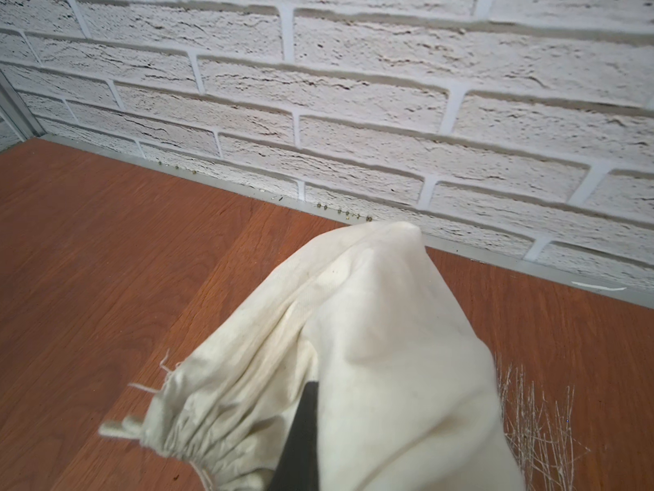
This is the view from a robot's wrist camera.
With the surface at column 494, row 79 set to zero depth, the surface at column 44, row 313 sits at 4.3 cm.
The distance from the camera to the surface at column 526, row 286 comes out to 30.7 cm.
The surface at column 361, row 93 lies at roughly 29.2 cm from the camera.
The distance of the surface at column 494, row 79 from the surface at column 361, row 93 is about 12.3 cm.
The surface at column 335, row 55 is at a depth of 27.7 cm.
